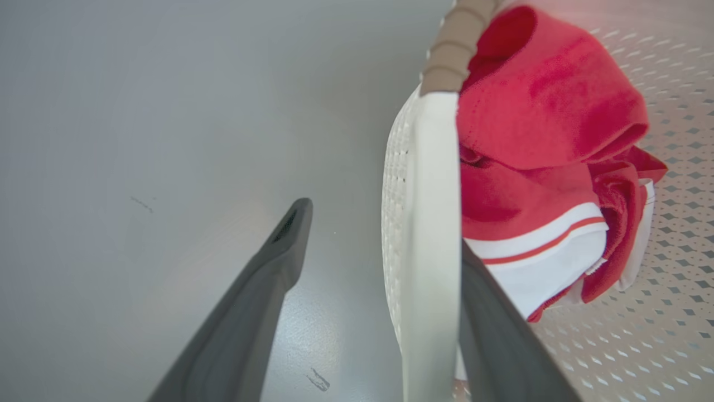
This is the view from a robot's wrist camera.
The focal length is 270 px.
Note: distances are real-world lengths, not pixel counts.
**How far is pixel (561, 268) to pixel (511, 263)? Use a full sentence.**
The straight-line distance between pixel (561, 268) and pixel (511, 263) is 3.6 centimeters.

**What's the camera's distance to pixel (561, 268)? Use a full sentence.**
Relative to the camera, pixel (561, 268) sits at a depth of 13.2 centimeters.

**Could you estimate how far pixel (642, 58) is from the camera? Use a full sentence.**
The range from the camera to pixel (642, 58) is 15.3 centimeters.

